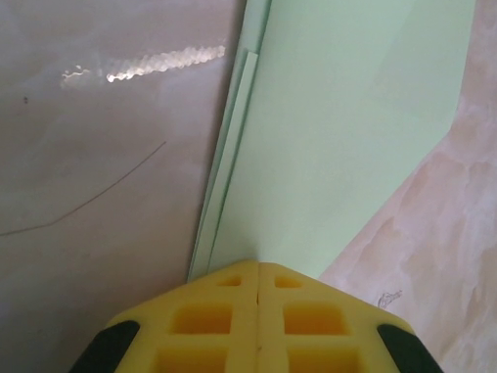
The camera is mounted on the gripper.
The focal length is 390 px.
To be level with the thin pale mint-green paper sheet at (358, 76), the gripper must still advance 3.4 cm.
The end effector points straight at the thin curved scratch at (61, 218) after shifting 3.5 cm left and 3.0 cm up.
Per the wrist feed, pointing the jaws at the thin pale mint-green paper sheet at (358, 76) needs a move up.
Taken left-right from the claw, the thin pale mint-green paper sheet at (358, 76) is located 2.7 cm right.
